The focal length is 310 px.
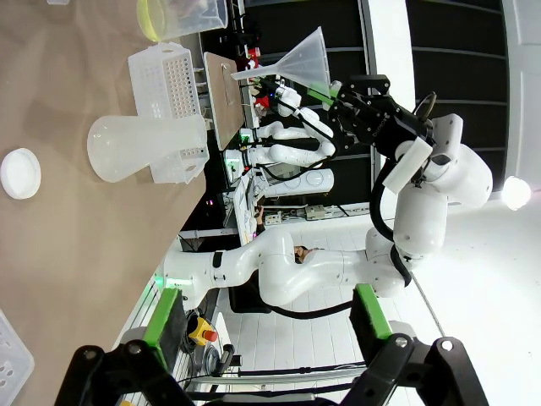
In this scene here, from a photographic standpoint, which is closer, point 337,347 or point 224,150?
point 224,150

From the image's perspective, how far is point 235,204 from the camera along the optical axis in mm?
1960

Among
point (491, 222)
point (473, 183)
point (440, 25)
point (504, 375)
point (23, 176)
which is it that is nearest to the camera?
point (23, 176)

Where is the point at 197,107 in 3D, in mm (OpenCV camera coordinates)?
(-178, -249, 717)

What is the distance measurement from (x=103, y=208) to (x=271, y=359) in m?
2.485

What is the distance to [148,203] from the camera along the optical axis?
56.7 cm

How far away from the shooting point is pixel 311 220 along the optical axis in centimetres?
475.5

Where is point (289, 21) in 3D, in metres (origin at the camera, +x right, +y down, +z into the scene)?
(0.275, -2.573, 3.681)

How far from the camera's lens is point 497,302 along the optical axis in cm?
242.0

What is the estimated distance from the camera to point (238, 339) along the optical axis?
9.118ft

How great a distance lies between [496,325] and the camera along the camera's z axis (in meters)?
2.181

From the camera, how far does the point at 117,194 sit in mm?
457

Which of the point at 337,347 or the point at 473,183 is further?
the point at 337,347

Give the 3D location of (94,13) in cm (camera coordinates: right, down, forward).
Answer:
(-28.5, -31.8, 36.7)

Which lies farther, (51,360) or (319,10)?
(319,10)

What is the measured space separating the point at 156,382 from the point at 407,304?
313.1 cm

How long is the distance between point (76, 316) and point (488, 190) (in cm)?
63.0

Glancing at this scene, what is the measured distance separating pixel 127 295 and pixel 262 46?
4163 mm

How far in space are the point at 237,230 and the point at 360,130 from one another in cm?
170.2

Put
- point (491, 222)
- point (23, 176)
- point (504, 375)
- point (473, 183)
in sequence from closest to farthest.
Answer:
point (23, 176) < point (473, 183) < point (504, 375) < point (491, 222)

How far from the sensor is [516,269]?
2744 millimetres

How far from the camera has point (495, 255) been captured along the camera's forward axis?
307.5 cm

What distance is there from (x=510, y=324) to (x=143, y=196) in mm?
3184
